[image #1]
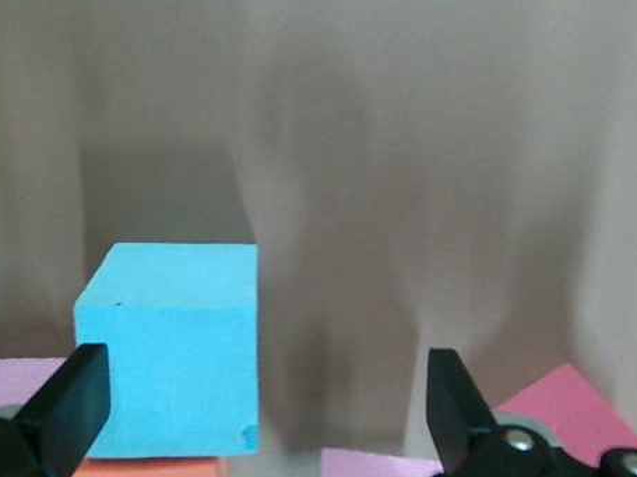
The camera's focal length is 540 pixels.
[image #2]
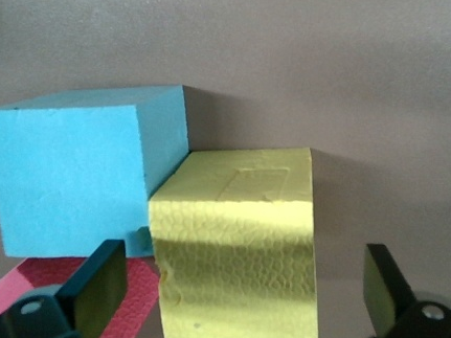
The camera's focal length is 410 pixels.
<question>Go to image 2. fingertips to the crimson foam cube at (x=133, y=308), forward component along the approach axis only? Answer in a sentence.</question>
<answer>The forward distance from the fingertips along the tool axis to the crimson foam cube at (x=133, y=308) is 2.6 cm.</answer>
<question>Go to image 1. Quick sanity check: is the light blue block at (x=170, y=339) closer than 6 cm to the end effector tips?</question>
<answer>Yes.</answer>
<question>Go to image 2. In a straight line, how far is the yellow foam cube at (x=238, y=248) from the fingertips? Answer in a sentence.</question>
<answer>From the fingertips, the distance to the yellow foam cube at (x=238, y=248) comes to 2.4 cm.</answer>
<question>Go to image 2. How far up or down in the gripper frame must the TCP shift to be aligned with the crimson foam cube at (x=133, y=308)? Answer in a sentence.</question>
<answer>In the gripper frame, the vertical correction needed to align with the crimson foam cube at (x=133, y=308) is 3.5 cm down.</answer>
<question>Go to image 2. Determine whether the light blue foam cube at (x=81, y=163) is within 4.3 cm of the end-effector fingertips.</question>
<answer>No.</answer>
